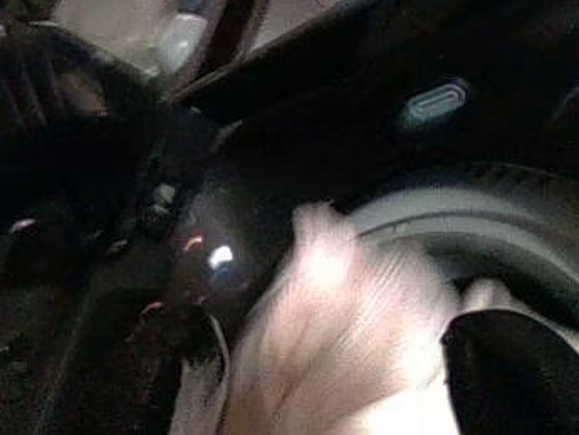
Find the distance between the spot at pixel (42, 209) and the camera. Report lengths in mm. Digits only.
365
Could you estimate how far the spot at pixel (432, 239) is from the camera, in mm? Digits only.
456
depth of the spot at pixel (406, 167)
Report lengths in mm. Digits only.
435
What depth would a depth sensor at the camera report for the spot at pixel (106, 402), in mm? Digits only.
72
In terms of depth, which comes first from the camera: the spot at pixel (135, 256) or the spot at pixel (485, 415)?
spot at pixel (485, 415)
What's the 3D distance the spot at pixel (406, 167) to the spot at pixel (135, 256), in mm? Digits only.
177
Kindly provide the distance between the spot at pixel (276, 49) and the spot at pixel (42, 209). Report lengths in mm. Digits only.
185
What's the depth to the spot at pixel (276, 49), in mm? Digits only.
455
